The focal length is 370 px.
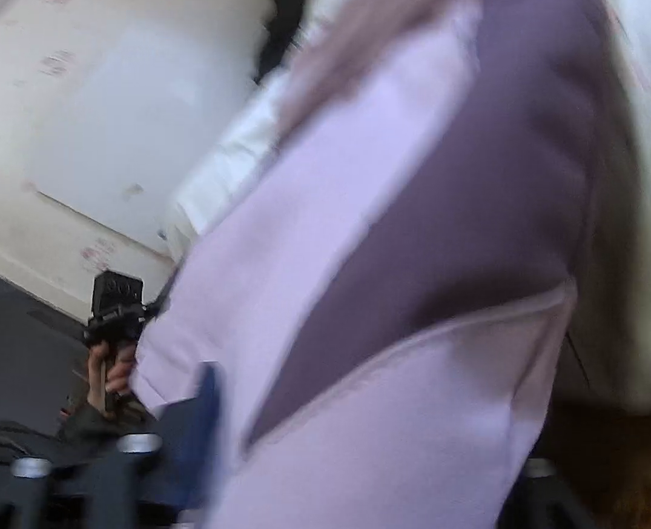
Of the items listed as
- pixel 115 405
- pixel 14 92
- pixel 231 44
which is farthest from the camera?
pixel 231 44

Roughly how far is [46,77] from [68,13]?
0.312 m

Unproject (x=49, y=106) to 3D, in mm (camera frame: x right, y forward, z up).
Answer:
(-878, 899, 535)

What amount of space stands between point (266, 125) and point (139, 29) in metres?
0.774

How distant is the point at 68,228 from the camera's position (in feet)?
3.048

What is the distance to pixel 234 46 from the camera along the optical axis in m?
1.180

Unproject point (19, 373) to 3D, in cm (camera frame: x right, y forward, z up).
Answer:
(-243.1, 217.3, -87.5)

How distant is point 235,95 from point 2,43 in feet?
3.131

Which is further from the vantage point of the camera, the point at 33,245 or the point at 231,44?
the point at 231,44

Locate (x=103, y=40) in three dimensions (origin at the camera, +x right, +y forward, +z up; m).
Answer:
(-0.751, 0.979, 0.811)

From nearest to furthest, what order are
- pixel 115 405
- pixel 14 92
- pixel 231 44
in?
pixel 115 405
pixel 14 92
pixel 231 44

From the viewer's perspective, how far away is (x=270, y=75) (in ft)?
3.518

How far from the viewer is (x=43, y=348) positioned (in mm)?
2292

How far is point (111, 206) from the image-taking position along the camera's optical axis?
0.994m

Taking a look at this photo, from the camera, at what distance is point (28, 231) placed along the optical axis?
0.869 metres

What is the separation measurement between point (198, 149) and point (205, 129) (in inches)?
2.91

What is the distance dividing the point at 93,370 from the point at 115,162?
75.8 cm

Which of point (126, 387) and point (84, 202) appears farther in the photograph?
point (84, 202)

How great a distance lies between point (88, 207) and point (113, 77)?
462 millimetres

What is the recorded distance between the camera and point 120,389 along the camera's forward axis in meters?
0.493

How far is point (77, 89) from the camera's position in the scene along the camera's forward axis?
3.090 ft

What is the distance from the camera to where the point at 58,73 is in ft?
2.981

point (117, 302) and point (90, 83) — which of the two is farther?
point (90, 83)
